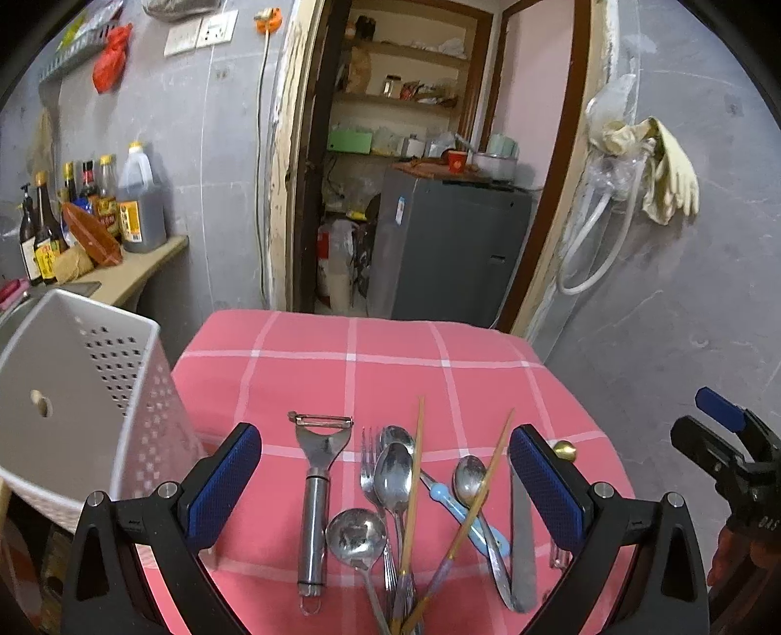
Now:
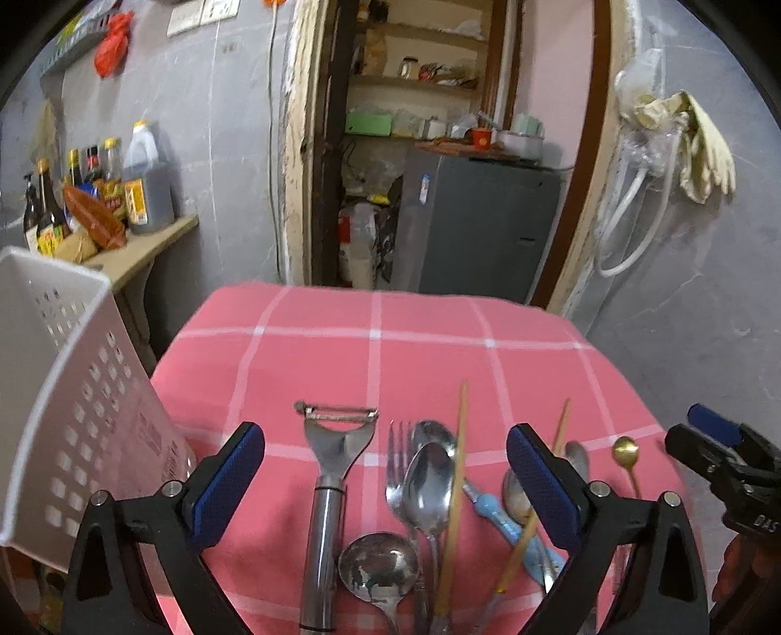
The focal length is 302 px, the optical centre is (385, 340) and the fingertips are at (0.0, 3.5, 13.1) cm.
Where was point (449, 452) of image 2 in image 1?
[409, 450]
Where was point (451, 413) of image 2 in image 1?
[412, 421]
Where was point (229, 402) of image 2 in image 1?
[234, 413]
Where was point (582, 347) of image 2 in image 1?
[529, 365]
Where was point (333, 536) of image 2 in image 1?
[321, 512]
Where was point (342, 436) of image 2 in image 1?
[326, 438]
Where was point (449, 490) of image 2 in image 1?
[409, 479]
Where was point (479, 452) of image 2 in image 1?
[433, 451]
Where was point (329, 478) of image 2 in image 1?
[317, 469]
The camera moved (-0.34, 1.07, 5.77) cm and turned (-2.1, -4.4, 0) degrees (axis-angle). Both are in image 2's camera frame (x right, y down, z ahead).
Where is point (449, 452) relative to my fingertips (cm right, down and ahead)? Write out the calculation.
Match in image 1: (409, 450)
Lens distortion: too large to triangulate
Depth by eye ≈ 17.8 cm
Right of the camera ≈ 4.0 cm
Down from the camera ≈ 7.0 cm
From the fingertips = (right, down, depth) - fingertips = (4.0, 7.0, 17.8) - (0.0, 3.5, 13.1) = (4.0, 3.5, 4.7) cm
Between the fingers? no
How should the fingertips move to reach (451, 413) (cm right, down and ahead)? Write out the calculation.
Match in image 1: (412, 421)
Lens distortion: too large to triangulate
Depth by eye ≈ 20.7 cm
Right of the camera ≈ 4.7 cm
Down from the camera ≈ 5.2 cm
From the fingertips = (right, down, depth) - fingertips = (4.7, 5.2, 20.7) - (0.0, 3.5, 13.1) = (4.7, 1.7, 7.6) cm
Between the fingers? no
